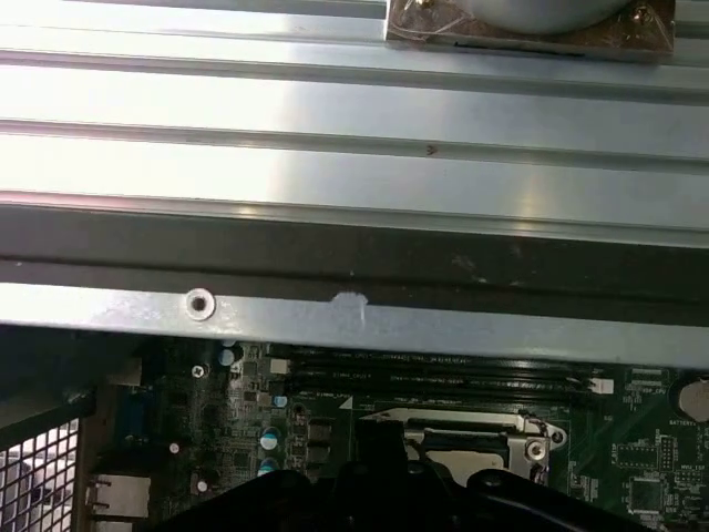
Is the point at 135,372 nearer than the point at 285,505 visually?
No

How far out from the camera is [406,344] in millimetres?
67

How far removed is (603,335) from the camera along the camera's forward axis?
0.068 meters

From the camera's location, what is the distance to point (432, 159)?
0.245m

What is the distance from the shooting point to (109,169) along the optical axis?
240 mm

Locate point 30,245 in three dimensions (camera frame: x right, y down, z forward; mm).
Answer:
(-50, -4, 67)

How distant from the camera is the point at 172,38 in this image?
0.246 meters

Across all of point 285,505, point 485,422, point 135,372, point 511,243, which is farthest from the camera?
point 485,422

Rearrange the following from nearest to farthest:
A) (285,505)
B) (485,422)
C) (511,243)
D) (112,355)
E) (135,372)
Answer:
(511,243) < (285,505) < (112,355) < (135,372) < (485,422)

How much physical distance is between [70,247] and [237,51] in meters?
0.217

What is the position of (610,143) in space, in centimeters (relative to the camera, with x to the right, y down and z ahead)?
(14.5, -7.1, 24.4)

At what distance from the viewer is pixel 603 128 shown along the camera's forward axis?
0.245m

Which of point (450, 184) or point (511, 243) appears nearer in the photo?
point (511, 243)

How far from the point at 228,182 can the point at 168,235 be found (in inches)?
7.24

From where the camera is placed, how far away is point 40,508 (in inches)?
6.10

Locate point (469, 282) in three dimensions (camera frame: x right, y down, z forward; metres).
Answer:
(0.018, 0.002, 0.067)

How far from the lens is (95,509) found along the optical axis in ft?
0.593

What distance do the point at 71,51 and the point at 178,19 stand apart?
0.062 meters

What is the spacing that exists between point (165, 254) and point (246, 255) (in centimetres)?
1.2

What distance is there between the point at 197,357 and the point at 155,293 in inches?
6.24

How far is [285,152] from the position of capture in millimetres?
243

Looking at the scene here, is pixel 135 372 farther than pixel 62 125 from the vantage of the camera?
No

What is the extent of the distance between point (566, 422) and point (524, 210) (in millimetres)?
112
